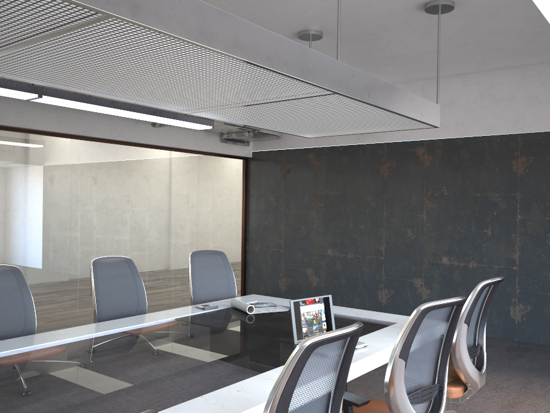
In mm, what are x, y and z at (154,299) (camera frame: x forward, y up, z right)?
(7716, -1329, -1719)

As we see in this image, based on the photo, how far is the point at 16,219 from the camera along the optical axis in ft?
20.2

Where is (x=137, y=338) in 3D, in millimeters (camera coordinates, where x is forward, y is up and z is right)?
(3387, -831, -861)

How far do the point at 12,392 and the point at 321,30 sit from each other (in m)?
4.23

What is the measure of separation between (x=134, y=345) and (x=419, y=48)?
4.42 meters

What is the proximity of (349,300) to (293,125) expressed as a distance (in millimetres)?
3980

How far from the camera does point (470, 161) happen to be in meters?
6.90

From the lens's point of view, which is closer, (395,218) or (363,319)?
(363,319)

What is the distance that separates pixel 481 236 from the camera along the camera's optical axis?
6.81m

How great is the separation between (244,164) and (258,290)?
84.8 inches

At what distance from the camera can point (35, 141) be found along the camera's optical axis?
249 inches

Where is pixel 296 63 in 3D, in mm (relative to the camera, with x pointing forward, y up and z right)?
(2943, 782, 116)

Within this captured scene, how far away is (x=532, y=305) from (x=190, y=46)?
5.62 m

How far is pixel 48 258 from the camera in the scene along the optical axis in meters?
6.45

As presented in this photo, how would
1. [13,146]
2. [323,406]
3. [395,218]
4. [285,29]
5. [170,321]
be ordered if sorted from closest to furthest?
[323,406]
[170,321]
[285,29]
[13,146]
[395,218]

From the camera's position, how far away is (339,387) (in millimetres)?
2133

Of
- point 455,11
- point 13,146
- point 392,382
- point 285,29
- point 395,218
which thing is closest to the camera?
point 392,382

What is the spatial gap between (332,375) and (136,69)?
1.88m

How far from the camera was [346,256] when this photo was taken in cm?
802

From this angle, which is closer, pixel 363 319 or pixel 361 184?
pixel 363 319

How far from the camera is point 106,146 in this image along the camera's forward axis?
7.06m

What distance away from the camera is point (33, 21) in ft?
7.14

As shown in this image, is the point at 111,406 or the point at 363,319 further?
the point at 363,319
